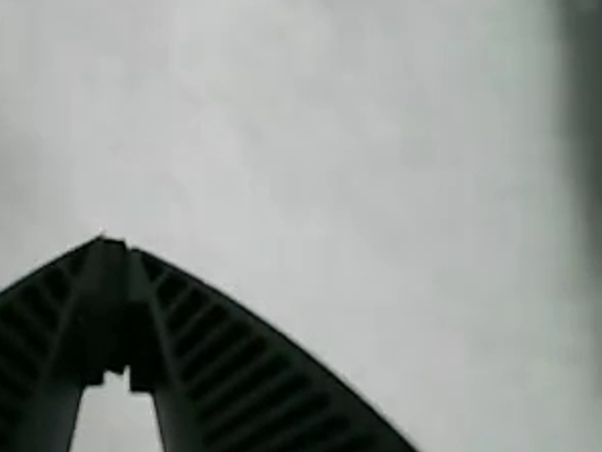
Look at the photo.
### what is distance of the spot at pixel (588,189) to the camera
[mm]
156 mm

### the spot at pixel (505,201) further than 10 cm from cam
yep

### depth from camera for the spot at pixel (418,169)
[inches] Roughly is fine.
6 in

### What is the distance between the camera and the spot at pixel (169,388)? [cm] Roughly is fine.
10 cm

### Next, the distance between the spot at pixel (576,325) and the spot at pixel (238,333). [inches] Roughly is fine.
3 in

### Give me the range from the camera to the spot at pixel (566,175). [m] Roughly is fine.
0.15 m

